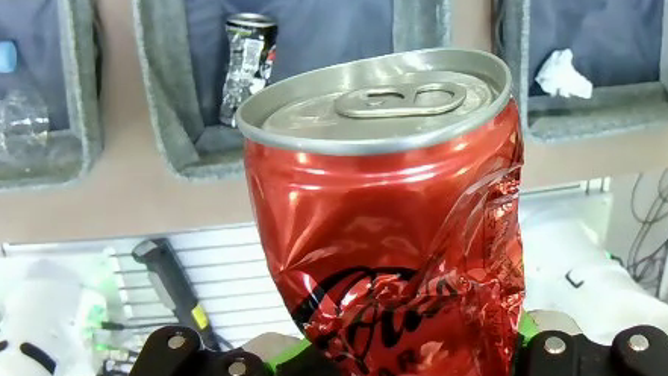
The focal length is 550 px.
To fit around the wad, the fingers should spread 4.8 cm.
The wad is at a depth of 61.1 cm.
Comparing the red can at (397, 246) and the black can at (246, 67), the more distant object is the black can.
